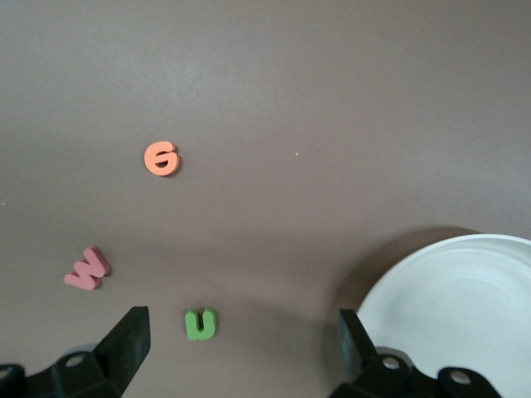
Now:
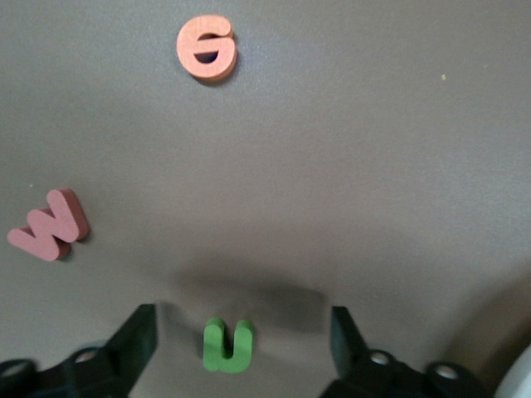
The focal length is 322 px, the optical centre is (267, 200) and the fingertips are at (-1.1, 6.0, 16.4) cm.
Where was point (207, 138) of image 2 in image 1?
[170, 207]
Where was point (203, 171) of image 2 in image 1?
[171, 225]
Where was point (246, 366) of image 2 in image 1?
[212, 334]
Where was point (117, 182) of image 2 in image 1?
[122, 238]
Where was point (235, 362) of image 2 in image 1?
[205, 333]
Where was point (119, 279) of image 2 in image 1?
[131, 295]
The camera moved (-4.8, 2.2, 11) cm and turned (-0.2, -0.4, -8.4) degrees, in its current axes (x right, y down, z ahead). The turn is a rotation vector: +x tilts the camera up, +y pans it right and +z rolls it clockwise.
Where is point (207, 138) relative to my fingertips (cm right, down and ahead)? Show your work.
In image 1: (170, 207)
Lens distortion: small
Corrected for the turn = (170, 207) rotated by (0.2, 0.4, 8.4) degrees = (173, 192)
Disparity in y = 192 - 138 = 54 px
Pixels from centre = 192 - 200 = -8 px
Depth = (focal length · move down - pixels from centre · move ahead) / disparity = (322 · 2.2 - (-8) · 11) / 54 = (708.4 - (-88)) / 54 = 796.4 / 54 = 14.7 cm
Right of the camera = (x - centre x) · depth / focal length = (207 - 267) · 14.7 / 322 = -2.7 cm
Down from the camera = (y - centre y) · depth / focal length = (138 - 200) · 14.7 / 322 = -2.8 cm
Offset = (right, down, depth) - fingertips = (-2.7, -2.8, 14.7) - (-1.1, 6.0, 16.4) = (-1.6, -8.8, -1.7) cm
Would the fingertips close on that exact spot? no
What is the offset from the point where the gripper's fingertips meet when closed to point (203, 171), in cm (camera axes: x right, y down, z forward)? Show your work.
In image 1: (171, 225)
Lens distortion: small
Corrected for the turn = (171, 225) rotated by (0.2, 0.4, 8.4) degrees = (171, 210)
Disparity in y = 210 - 171 = 39 px
Pixels from centre = 210 - 200 = 10 px
Depth = (focal length · move down - pixels from centre · move ahead) / disparity = (322 · 2.2 - 10 · 11) / 39 = (708.4 - 110) / 39 = 598.4 / 39 = 15.3 cm
Right of the camera = (x - centre x) · depth / focal length = (203 - 267) · 15.3 / 322 = -3.0 cm
Down from the camera = (y - centre y) · depth / focal length = (171 - 200) · 15.3 / 322 = -1.4 cm
Offset = (right, down, depth) - fingertips = (-3.0, -1.4, 15.3) - (-1.1, 6.0, 16.4) = (-1.9, -7.4, -1.1) cm
Would the fingertips close on that exact spot? no
